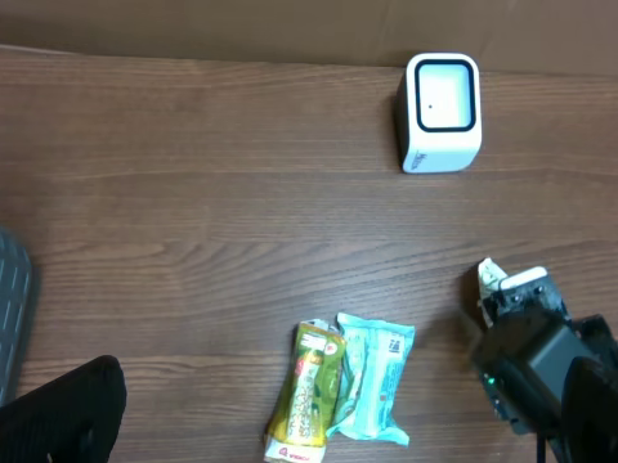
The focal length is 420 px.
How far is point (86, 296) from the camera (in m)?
0.446
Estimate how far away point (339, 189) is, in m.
0.518
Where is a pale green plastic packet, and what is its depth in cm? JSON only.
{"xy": [379, 340], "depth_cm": 44.4}
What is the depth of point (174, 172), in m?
0.500
